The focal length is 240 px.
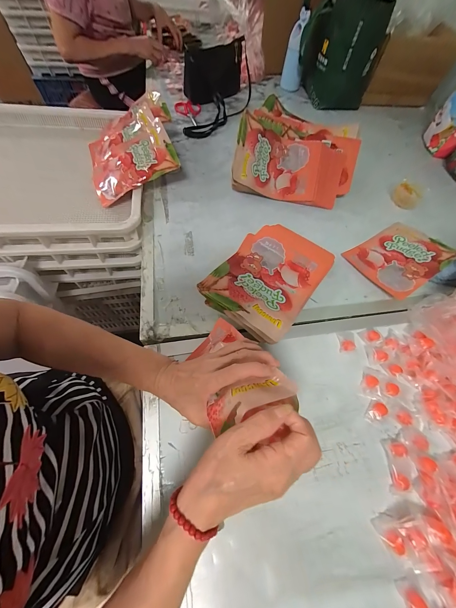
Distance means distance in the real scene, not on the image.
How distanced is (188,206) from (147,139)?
0.626ft

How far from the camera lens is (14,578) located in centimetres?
18.4

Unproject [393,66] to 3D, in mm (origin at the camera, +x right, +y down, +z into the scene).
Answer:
(600, -861, 858)

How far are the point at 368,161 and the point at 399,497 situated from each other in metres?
0.857

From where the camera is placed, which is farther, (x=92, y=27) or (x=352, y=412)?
(x=92, y=27)

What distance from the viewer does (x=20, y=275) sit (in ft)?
1.760

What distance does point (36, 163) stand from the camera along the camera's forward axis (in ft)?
2.320

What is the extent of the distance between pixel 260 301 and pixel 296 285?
0.326 ft

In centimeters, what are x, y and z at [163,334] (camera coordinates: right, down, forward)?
(-12.0, 5.6, 44.0)

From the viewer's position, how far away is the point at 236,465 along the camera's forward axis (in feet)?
0.620

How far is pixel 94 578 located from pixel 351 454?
411mm

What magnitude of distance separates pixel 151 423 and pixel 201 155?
0.732 metres

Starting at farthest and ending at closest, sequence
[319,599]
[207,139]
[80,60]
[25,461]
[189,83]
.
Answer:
1. [80,60]
2. [189,83]
3. [207,139]
4. [319,599]
5. [25,461]

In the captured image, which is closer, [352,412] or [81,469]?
[81,469]

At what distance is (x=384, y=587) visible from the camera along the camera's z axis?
0.989 feet

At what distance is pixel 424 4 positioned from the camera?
2.842 ft

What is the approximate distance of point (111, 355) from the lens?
0.300 meters

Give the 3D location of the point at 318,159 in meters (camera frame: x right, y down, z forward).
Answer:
(0.236, -0.378, 0.620)

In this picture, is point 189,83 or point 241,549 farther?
point 189,83

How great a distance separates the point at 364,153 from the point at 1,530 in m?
1.082

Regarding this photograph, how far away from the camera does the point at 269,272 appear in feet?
1.569

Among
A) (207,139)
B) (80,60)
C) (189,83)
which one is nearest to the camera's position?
(207,139)

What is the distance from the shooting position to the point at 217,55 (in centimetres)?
79.4
